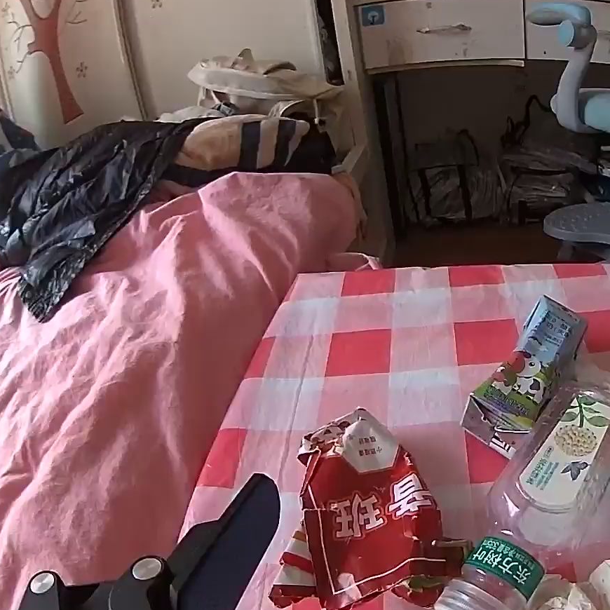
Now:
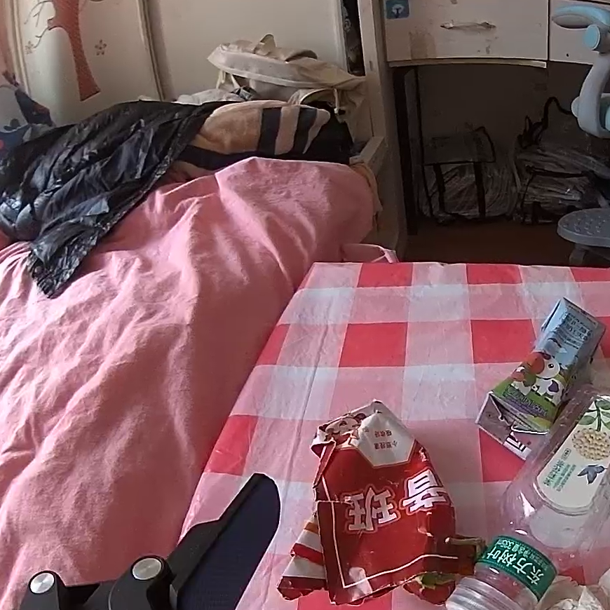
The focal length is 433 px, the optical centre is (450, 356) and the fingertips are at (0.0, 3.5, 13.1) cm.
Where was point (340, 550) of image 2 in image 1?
[328, 557]
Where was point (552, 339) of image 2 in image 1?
[532, 337]
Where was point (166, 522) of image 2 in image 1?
[161, 538]
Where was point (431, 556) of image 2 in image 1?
[418, 559]
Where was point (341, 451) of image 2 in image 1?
[326, 460]
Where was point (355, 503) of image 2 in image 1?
[341, 510]
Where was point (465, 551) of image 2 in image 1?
[453, 553]
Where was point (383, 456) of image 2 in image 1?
[368, 463]
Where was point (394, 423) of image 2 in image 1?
[378, 430]
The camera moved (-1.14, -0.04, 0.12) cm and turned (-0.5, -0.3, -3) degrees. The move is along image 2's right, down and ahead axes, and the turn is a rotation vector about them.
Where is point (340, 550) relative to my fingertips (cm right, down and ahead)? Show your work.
Same point in image 1: (328, 557)
Lens distortion: too large to triangulate
Estimated depth ≈ 21.5 cm
Right of the camera ≈ -6.0 cm
Down from the camera ≈ 10.6 cm
Offset = (right, down, depth) − fingertips = (-6.0, 10.6, 21.5) − (0.0, 3.5, 13.1) = (-6.0, 7.1, 8.4) cm
Would closing now pinch that exact spot? no
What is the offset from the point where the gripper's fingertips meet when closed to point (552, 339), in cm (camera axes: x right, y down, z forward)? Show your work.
Same point in image 1: (532, 337)
Lens distortion: small
With the camera's turn undone = (532, 337) rotated by (0.5, 0.3, 3) degrees = (535, 338)
Disparity in x = 535 − 552 = -17 px
Pixels from centre = 535 − 450 = 85 px
Depth = (focal length × move right − pixels from centre × move ahead) / disparity = (433 × (-1.14) − 85 × 0.12) / (-17) = (-493.62 − 10.2) / (-17) = -503.82 / (-17) = 29.6 cm
Right of the camera ≈ 7.1 cm
Down from the camera ≈ -1.3 cm
Offset = (right, down, depth) − fingertips = (7.1, -1.3, 29.6) − (0.0, 3.5, 13.1) = (7.1, -4.8, 16.5) cm
Would closing now pinch that exact spot? no
